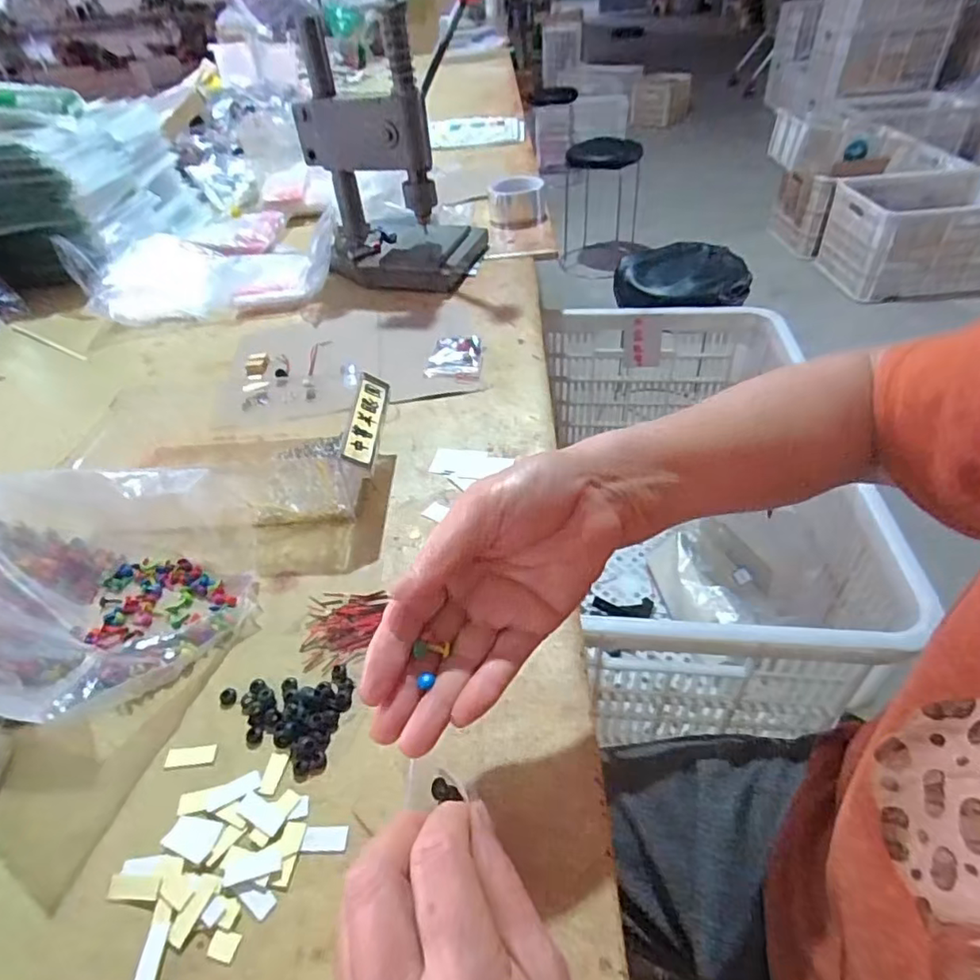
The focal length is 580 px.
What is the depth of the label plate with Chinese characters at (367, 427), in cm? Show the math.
Edge pixels: (378, 378), (353, 464)
Actual span: about 7.3 cm
Span in the image = sqrt((378 - 353)^2 + (464 - 378)^2) = 90 px
Distance = focal length * actual span / span in the image = 580 * 7.3 / 90 = 47.0 cm
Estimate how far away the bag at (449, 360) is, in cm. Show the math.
Edge pixels: (427, 360), (481, 360)
Actual span: about 5.9 cm
Span in the image = 481 - 427 = 54 px
Distance = focal length * actual span / span in the image = 580 * 5.9 / 54 = 63.4 cm
